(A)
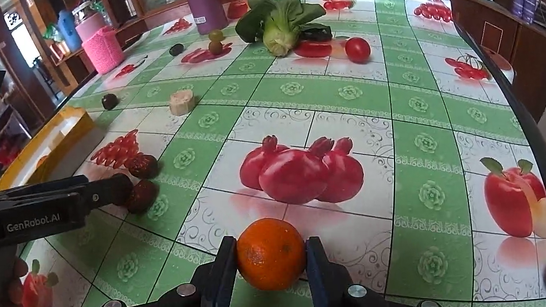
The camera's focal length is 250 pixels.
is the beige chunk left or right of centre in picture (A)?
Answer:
left
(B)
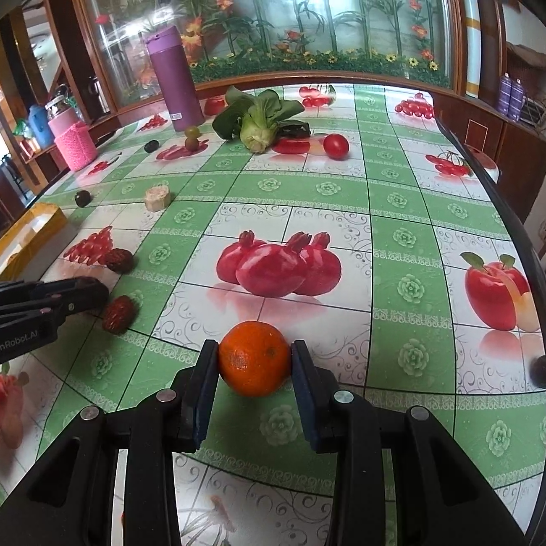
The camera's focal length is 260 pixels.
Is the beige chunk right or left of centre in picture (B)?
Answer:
left
